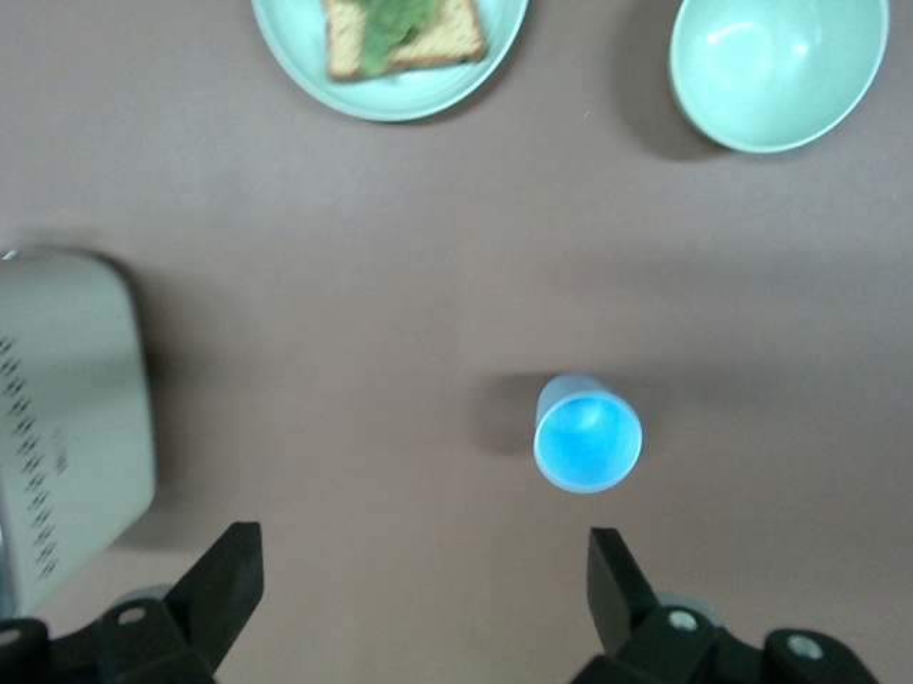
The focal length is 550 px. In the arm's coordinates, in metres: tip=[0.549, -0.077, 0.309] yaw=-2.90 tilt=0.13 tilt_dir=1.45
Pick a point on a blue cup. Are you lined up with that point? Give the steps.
Blue cup: at (588, 438)
Spot straight below the gripper: (466, 342)
Offset right in the image ~ 0.102 m
Offset up in the image ~ -0.078 m
Image right, in the arm's axes = (cos(yaw), sin(yaw)) = (cos(-2.90), sin(-2.90)) = (-0.971, -0.239)
Image up, in the arm's axes = (-sin(yaw), cos(yaw)) = (0.239, -0.971)
Move = offset right * image right + offset up * image up = 0.102 * (-0.971, -0.239) + (-0.078) * (0.239, -0.971) = (-0.118, 0.051) m
Target = tip + move = (0.549, -0.077) + (-0.118, 0.051) = (0.431, -0.026) m
Distance to move = sqrt((-0.118)**2 + 0.051**2) = 0.129 m
Lined up (within 0.02 m)? 0.129 >= 0.02, so no
